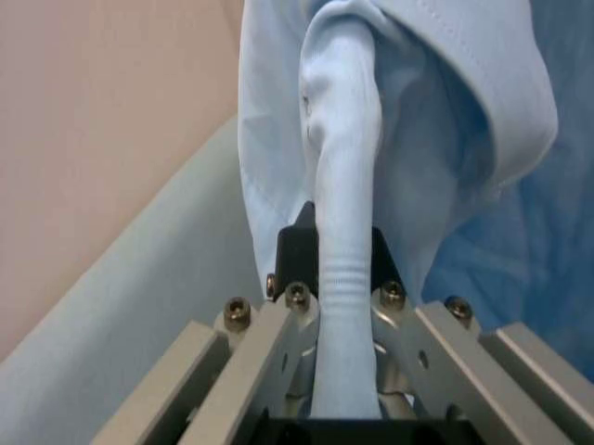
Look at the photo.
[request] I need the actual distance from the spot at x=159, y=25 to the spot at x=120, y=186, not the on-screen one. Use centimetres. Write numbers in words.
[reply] twenty-seven centimetres
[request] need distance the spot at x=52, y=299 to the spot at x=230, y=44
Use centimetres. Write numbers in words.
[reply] sixty centimetres
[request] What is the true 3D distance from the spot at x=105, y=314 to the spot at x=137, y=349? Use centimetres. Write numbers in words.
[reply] six centimetres
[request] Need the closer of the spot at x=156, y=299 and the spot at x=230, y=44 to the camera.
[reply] the spot at x=156, y=299
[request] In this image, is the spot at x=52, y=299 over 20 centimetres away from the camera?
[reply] yes
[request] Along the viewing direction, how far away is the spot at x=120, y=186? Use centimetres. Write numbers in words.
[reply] fifty-four centimetres
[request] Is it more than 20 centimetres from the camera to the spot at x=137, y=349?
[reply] yes
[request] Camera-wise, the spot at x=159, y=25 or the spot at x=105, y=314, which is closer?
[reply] the spot at x=105, y=314
